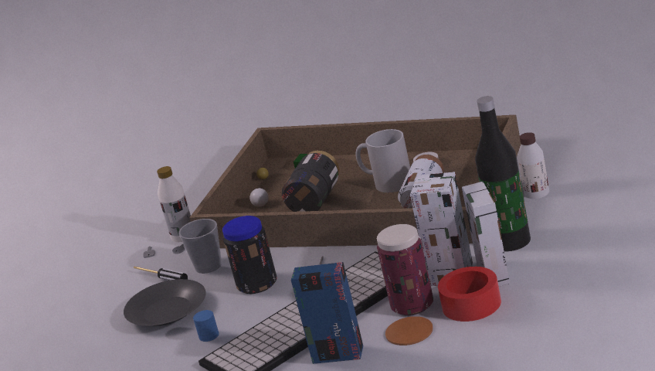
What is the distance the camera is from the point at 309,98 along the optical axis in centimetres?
374.9

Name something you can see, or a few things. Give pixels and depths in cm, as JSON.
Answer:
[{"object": "jar", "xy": [310, 182], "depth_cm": 315.7}, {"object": "bottle", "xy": [501, 178], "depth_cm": 283.4}]

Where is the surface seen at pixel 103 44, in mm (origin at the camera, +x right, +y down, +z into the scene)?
(-641, -404, 4410)

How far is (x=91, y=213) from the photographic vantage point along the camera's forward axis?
3436 millimetres

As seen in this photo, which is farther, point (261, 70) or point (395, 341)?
point (261, 70)

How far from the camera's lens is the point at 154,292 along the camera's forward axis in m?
3.026

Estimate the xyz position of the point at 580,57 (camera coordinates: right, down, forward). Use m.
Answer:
(0.596, -0.301, 3.622)

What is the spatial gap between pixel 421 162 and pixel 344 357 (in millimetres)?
570

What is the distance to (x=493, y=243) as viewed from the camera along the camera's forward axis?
2.760 meters

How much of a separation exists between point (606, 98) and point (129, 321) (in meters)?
1.187

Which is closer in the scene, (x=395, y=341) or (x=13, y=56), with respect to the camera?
(x=395, y=341)

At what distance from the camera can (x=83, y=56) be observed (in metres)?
4.354

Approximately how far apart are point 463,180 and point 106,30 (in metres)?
1.675

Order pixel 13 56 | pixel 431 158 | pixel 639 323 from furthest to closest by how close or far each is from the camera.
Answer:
pixel 13 56 > pixel 431 158 > pixel 639 323

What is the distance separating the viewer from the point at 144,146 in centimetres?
370.5

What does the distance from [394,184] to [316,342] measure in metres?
0.611

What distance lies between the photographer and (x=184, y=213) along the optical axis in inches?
126.12

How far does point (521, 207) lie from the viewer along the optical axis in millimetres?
2879
